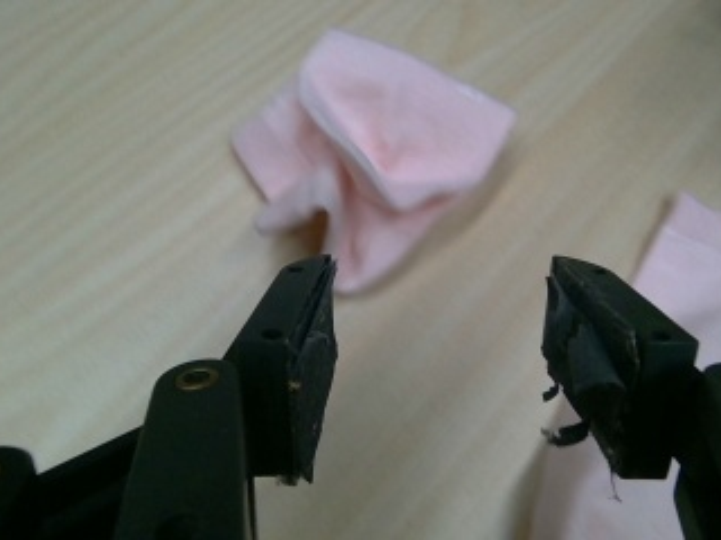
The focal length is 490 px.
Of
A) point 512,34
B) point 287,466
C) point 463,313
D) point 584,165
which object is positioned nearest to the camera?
point 287,466

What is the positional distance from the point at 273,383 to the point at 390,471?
0.318 feet

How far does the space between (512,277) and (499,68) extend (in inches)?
4.14

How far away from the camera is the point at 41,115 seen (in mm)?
204

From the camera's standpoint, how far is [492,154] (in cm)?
18.1

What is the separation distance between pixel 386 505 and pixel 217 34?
206 mm

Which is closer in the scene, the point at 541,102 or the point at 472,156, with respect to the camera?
the point at 472,156

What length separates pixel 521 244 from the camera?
0.613 feet

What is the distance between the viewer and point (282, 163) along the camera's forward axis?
0.20 meters

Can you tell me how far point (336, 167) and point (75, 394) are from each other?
0.11m

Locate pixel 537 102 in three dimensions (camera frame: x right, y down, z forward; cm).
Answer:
(8.0, -7.6, 21.5)

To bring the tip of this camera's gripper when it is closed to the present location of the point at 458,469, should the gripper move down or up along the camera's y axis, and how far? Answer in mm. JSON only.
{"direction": "down", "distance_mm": 57}

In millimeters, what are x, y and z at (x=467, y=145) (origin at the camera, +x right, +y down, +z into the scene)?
(41, -47, 183)

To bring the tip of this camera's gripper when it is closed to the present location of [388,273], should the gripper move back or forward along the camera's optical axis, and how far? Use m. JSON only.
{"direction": "forward", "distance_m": 0.069}

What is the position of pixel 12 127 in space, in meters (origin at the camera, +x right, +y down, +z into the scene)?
(-0.135, -0.056, 0.201)

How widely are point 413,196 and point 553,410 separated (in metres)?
0.09

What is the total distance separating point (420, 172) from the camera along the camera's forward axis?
0.602ft

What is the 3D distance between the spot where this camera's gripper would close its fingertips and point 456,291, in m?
0.07

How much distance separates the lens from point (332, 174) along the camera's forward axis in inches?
6.78

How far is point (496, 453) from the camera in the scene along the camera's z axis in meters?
0.16

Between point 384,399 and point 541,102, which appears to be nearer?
point 384,399

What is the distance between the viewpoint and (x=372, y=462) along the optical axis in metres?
0.15

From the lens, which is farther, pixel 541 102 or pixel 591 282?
pixel 541 102

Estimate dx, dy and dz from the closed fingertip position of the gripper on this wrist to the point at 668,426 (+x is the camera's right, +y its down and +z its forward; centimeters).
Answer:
(2.7, 1.6, -4.3)

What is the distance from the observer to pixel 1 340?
169 millimetres

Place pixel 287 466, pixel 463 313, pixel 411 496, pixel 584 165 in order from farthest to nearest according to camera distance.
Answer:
pixel 584 165, pixel 463 313, pixel 411 496, pixel 287 466

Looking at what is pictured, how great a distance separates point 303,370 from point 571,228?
15.1 cm
